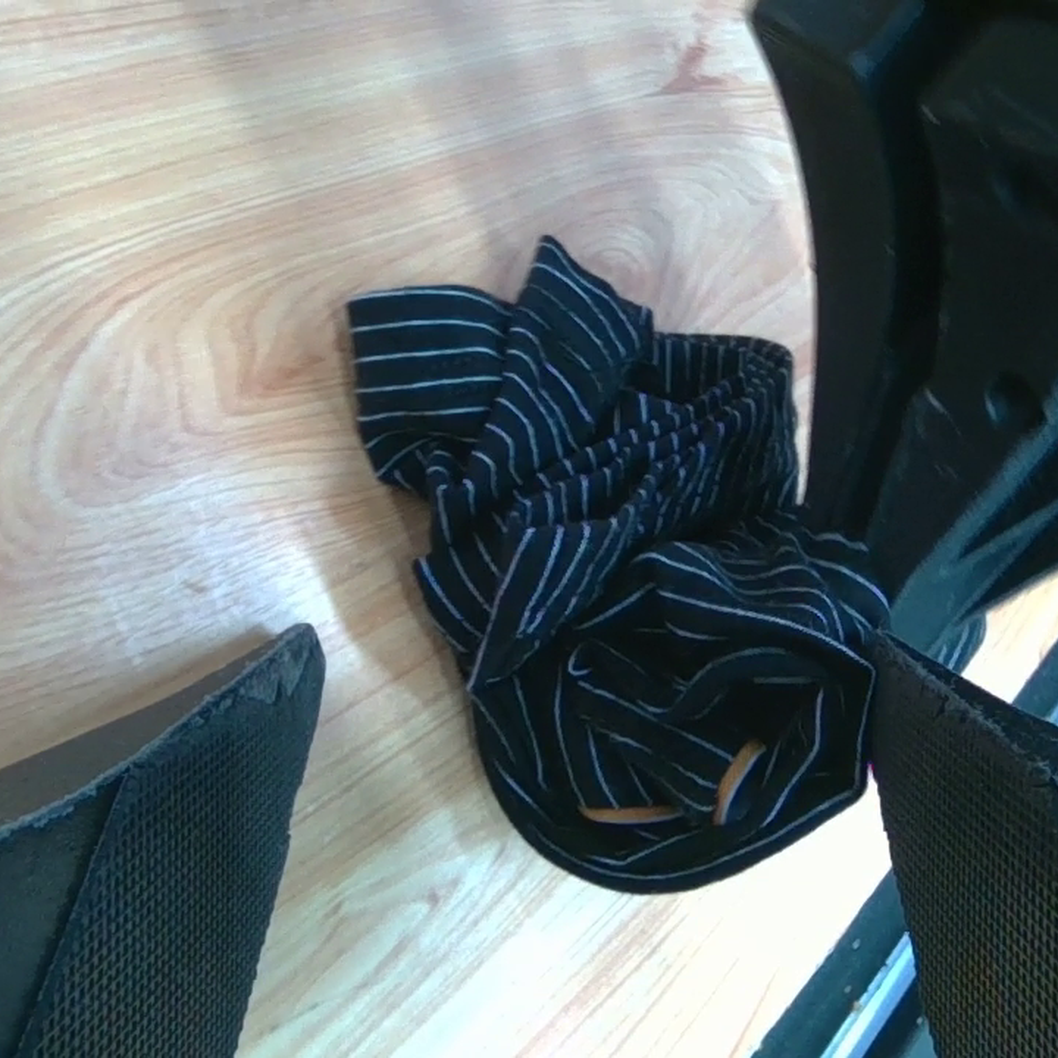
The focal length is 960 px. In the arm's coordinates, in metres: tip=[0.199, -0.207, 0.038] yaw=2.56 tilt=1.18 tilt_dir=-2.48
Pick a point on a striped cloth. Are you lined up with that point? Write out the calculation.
Striped cloth: at (656, 619)
Spot straight below the gripper: (548, 662)
Gap right in the image ≈ 0.012 m
Gap up in the image ≈ 0.007 m
Image right, in the arm's axes = (cos(yaw), sin(yaw)) = (cos(2.56), sin(2.56)) = (-0.836, 0.549)
Image up, in the arm's axes = (-sin(yaw), cos(yaw)) = (-0.549, -0.836)
Move = gap right × image right + gap up × image up = 0.012 × (-0.836, 0.549) + 0.007 × (-0.549, -0.836) = (-0.014, 0.001) m
Goal = tip + move = (0.199, -0.207) + (-0.014, 0.001) = (0.185, -0.206) m
Length of the move = √((-0.014)² + 0.001²) = 0.014 m
Lined up (within 0.02 m)? 0.014 < 0.02, so yes
